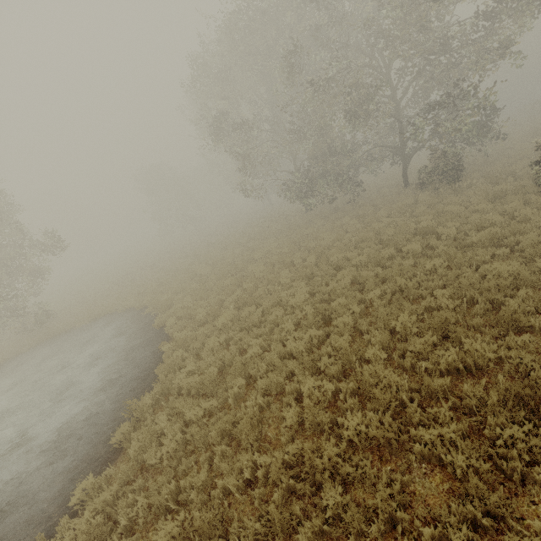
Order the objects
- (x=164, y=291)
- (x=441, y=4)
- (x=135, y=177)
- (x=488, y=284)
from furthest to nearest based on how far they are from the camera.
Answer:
(x=135, y=177) → (x=164, y=291) → (x=441, y=4) → (x=488, y=284)

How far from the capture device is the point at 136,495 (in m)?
5.16

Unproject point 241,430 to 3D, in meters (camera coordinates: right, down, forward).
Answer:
(-0.61, 3.33, 5.63)

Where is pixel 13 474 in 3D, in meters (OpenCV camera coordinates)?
(-7.03, 5.57, 7.38)

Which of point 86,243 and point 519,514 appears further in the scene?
point 86,243

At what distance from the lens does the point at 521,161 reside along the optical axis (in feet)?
53.1

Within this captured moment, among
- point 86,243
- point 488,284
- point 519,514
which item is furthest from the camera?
point 86,243

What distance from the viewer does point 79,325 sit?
61.2 ft

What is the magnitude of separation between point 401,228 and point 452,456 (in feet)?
33.9

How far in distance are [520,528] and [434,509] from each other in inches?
36.4

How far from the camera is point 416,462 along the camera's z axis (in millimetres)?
4266

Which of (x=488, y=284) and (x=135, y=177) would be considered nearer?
(x=488, y=284)

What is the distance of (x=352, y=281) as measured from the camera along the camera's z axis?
33.8 ft

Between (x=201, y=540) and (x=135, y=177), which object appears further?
(x=135, y=177)

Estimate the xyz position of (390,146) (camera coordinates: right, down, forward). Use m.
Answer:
(8.57, -8.87, 19.38)

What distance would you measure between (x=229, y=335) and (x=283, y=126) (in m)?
16.2

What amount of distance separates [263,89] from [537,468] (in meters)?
28.5

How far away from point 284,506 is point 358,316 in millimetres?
5132

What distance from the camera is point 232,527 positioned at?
4137mm
